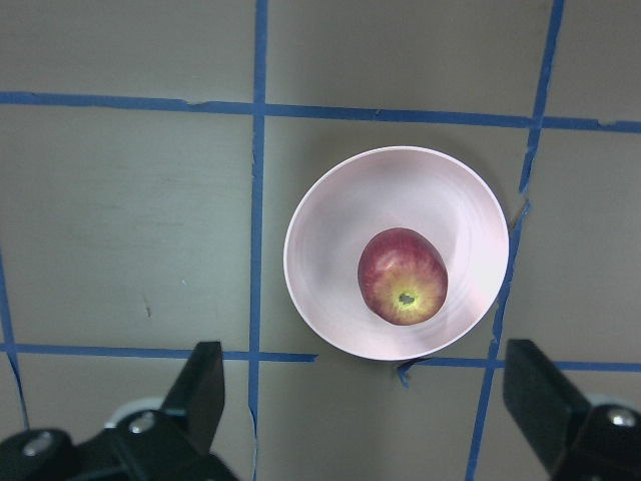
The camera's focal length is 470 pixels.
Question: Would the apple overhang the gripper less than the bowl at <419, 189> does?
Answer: yes

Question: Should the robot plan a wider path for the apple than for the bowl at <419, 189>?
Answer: no

